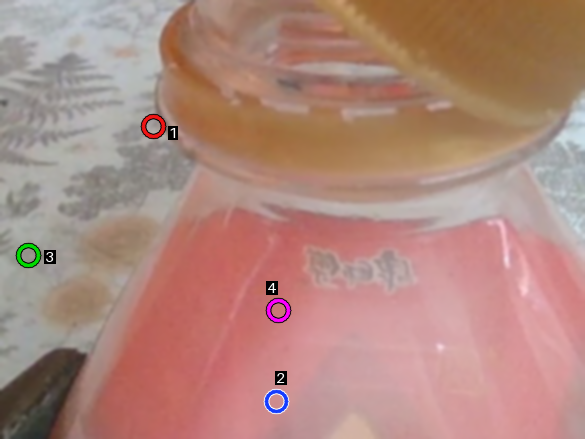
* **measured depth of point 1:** 47.0 cm.
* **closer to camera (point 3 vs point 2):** Point 2.
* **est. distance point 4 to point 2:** 0.7 cm.
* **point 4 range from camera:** 7.2 cm.
